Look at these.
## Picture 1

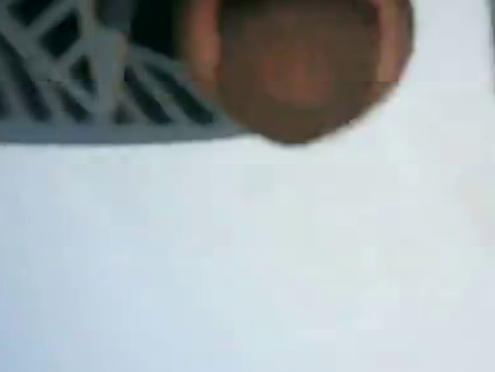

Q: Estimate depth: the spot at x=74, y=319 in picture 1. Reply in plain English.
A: As far as I can tell, the spot at x=74, y=319 in picture 1 is 21.3cm from the camera.
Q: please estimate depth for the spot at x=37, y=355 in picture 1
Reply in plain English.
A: The spot at x=37, y=355 in picture 1 appears at a camera distance of 20.3cm.
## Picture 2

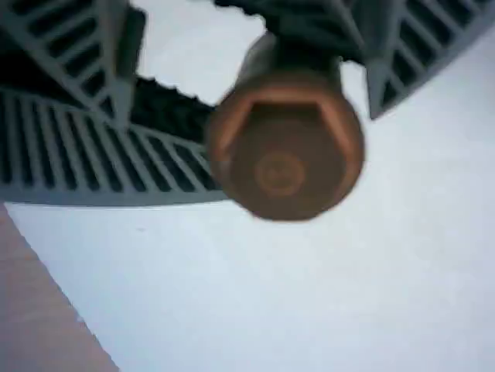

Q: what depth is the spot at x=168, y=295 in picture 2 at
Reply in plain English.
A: The distance from the camera to the spot at x=168, y=295 in picture 2 is 21.4cm.
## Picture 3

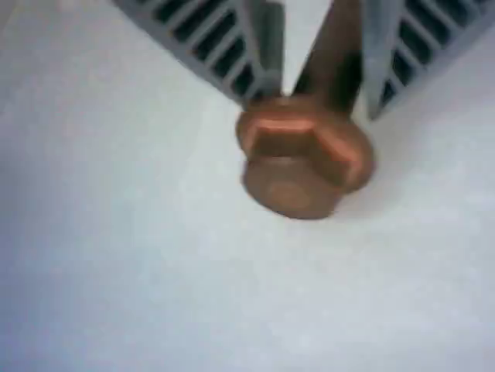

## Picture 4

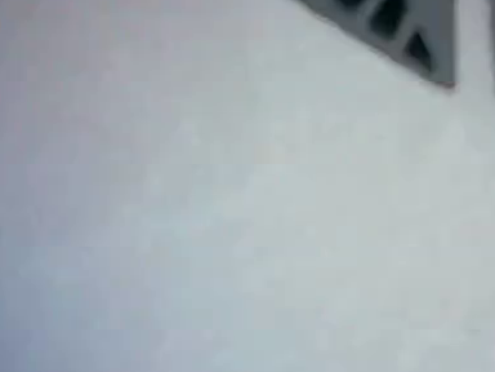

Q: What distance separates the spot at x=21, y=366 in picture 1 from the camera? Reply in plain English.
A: The z-distance from the camera to the spot at x=21, y=366 in picture 1 is 19.9cm.
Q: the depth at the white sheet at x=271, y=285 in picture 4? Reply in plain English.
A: Seen from the camera, the white sheet at x=271, y=285 in picture 4 lies at a depth of 17.0cm.
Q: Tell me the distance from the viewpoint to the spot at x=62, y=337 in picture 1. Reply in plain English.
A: In camera coordinates, the spot at x=62, y=337 in picture 1 has a depth of 20.8cm.
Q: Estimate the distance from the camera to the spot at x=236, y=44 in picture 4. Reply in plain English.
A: As far as I can tell, the spot at x=236, y=44 in picture 4 is 19.5cm from the camera.
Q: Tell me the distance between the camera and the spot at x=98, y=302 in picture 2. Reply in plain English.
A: Relative to the camera, the spot at x=98, y=302 in picture 2 sits at a depth of 19.9cm.
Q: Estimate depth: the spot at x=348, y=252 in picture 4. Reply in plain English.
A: The spot at x=348, y=252 in picture 4 sits 16.9cm from the camera.
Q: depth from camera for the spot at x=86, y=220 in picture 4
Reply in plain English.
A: Seen from the camera, the spot at x=86, y=220 in picture 4 lies at a depth of 18.5cm.
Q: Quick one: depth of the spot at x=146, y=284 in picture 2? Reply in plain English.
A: The spot at x=146, y=284 in picture 2 appears at a camera distance of 21.3cm.
